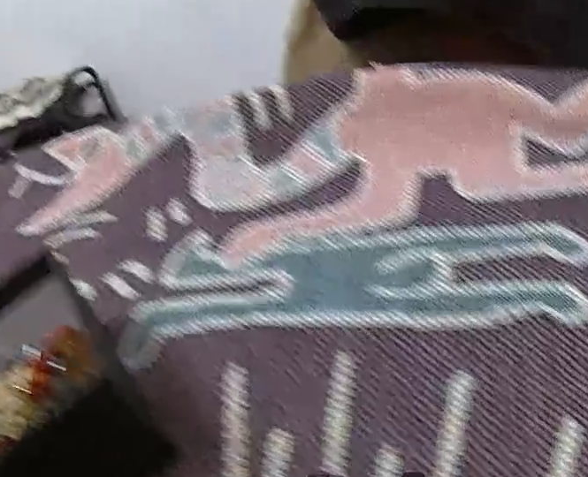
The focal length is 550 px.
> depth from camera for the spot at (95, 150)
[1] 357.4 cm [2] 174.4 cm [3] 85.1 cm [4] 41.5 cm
[4] 41.5 cm
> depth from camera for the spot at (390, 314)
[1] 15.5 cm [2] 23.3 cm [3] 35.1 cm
[2] 23.3 cm
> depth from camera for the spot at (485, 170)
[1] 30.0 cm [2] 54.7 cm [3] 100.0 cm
[1] 30.0 cm
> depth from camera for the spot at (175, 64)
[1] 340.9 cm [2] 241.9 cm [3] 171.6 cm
[3] 171.6 cm
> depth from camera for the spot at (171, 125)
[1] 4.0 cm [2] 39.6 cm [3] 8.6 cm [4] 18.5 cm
[2] 39.6 cm
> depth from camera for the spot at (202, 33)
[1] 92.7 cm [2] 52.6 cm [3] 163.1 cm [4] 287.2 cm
[3] 163.1 cm
